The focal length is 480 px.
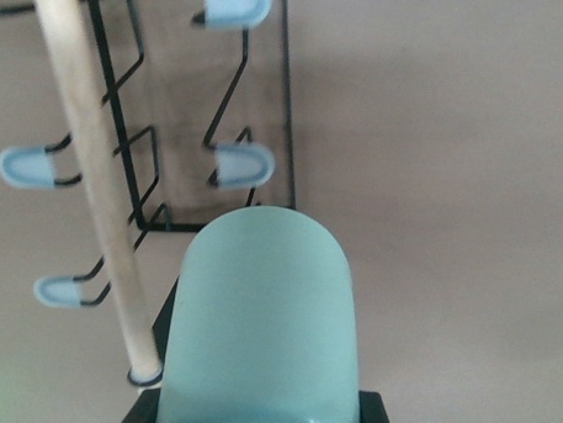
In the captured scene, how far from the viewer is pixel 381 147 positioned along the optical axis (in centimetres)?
35.5

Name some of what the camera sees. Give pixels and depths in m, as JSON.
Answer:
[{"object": "mint green cup", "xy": [255, 366], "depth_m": 0.123}]

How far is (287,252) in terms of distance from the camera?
15.9 cm

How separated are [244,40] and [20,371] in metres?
0.426

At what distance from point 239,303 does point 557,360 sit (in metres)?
0.409

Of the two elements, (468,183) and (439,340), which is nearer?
(468,183)

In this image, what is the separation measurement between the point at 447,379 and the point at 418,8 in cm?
33.4

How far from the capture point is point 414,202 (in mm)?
372

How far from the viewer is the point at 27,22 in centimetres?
34.3

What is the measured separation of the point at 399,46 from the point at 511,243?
18.2cm

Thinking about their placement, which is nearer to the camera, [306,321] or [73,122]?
[306,321]

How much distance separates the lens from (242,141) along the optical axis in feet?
1.176

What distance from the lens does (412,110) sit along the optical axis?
0.340 meters

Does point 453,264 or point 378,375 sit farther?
point 378,375

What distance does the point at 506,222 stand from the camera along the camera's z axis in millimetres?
370

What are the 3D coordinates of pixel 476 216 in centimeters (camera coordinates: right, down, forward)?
(15.4, 0.4, 37.1)

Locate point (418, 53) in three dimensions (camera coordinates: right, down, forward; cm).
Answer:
(9.2, -10.6, 32.3)

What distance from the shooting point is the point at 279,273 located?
0.495ft
